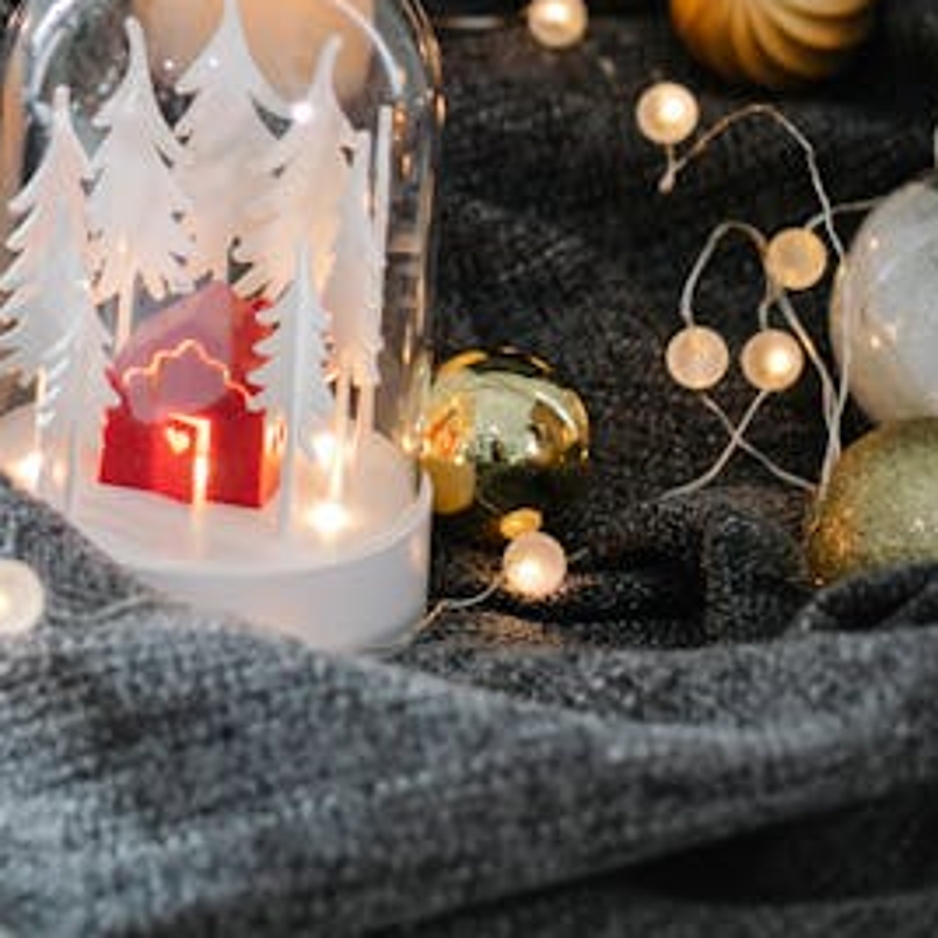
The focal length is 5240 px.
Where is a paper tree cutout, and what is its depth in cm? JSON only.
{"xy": [57, 299], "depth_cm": 118.0}
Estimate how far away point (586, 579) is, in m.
1.198
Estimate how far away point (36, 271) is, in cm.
118.4
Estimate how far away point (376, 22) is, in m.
1.191
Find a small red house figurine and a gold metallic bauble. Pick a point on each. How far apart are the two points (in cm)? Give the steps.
Small red house figurine: at (194, 407), depth ≈ 116.8 cm
Gold metallic bauble: at (932, 502), depth ≈ 115.1 cm
Difference in the image plane ≈ 16.3 cm
Depth difference = 116.8 - 115.1 = 1.7 cm
Distance = √(difference in the image plane² + depth difference²) = √(16.3² + 1.7²) = 16.4 cm
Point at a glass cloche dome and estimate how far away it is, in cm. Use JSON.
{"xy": [222, 260], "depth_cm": 117.8}
